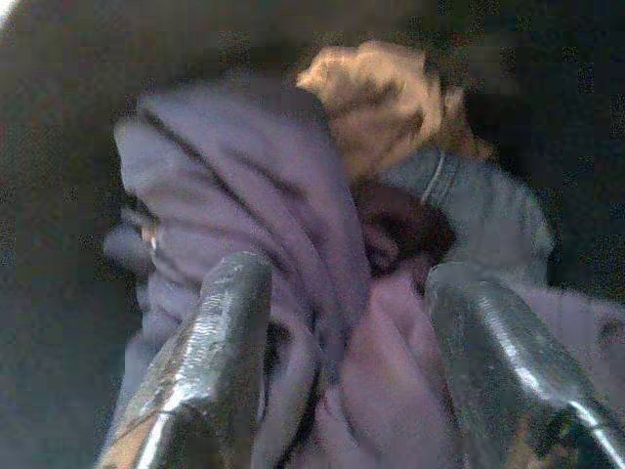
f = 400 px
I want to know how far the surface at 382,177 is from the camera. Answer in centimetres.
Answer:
29.4
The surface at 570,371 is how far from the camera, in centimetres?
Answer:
6.0
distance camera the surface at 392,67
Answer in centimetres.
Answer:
27.3
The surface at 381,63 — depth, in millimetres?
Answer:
273
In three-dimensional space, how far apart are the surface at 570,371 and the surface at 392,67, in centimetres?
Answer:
25.3
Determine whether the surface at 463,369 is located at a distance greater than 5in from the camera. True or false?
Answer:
False
